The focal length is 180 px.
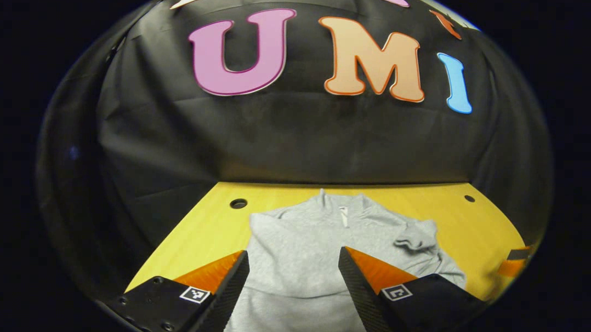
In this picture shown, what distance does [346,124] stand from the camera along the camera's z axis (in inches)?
18.68

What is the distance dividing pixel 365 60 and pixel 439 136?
36.4 cm

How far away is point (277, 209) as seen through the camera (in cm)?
43.9

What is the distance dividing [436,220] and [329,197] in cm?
33.2

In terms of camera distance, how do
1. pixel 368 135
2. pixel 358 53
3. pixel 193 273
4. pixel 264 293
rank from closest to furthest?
1. pixel 193 273
2. pixel 264 293
3. pixel 358 53
4. pixel 368 135

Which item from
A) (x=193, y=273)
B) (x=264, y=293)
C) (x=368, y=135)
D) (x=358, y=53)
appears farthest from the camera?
(x=368, y=135)

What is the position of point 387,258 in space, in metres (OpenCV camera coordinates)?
(0.163, 0.179, 0.235)

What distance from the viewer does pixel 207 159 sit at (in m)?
0.52

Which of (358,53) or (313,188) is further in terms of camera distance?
(313,188)

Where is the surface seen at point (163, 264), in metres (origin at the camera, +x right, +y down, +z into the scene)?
(-0.278, 0.229, 0.232)

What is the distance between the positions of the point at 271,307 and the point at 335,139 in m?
0.48

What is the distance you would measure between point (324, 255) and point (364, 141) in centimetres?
38.9

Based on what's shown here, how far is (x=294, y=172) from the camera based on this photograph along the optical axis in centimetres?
54.8

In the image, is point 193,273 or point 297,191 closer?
point 193,273

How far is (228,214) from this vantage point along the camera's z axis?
41.9 cm

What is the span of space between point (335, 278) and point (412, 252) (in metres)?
0.16

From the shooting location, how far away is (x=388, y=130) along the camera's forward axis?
1.576ft

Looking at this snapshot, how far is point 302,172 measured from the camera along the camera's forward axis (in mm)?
546

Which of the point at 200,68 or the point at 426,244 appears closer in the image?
the point at 426,244

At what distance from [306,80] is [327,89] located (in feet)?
0.20

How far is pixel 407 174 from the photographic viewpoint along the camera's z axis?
0.53m

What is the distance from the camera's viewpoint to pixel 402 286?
0.06 m

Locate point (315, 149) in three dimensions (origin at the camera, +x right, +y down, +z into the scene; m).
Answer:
(0.059, -0.054, 0.510)
